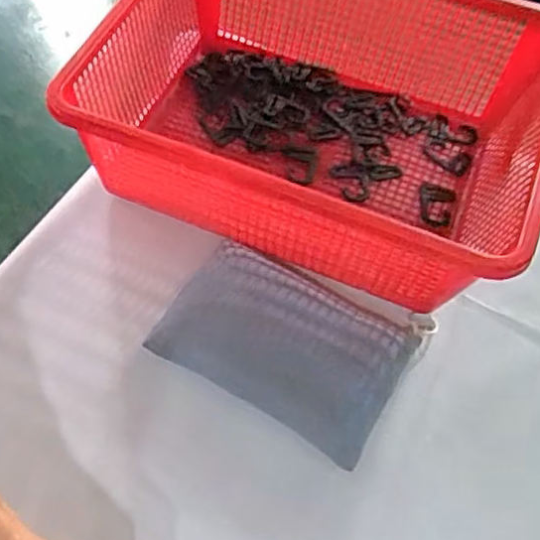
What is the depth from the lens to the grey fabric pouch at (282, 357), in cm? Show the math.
Edge pixels: (185, 284), (386, 405)
True size across the view: about 17.0 cm
Size in the image = sqrt((386 - 185)^2 + (405 - 284)^2) = 235 px
Focal length: about 650 px
Distance from the camera = focal length * true size / size in the image = 650 * 17.0 / 235 = 47.0 cm
